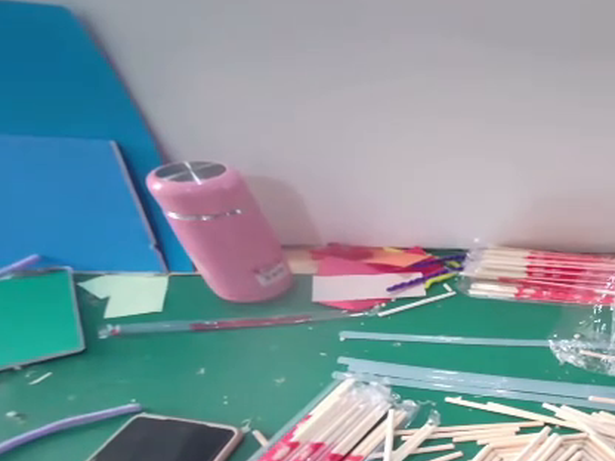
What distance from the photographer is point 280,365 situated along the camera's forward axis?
391 millimetres

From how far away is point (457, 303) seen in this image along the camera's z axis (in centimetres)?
42.1

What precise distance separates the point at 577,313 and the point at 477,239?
170 mm

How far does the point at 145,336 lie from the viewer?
45.7 centimetres

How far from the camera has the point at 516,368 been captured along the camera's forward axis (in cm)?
33.1

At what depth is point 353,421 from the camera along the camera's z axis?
12.04 inches

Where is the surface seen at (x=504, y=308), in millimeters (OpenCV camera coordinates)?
(163, 81, 392)

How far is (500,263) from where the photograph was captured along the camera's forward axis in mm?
449

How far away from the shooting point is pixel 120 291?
53.1cm

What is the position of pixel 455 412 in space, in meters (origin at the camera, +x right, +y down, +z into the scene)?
(0.093, 0.168, 0.305)

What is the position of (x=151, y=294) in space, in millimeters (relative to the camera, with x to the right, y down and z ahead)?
(-136, 83, 520)

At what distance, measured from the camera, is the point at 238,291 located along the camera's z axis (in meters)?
0.47

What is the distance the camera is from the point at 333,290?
1.557 feet
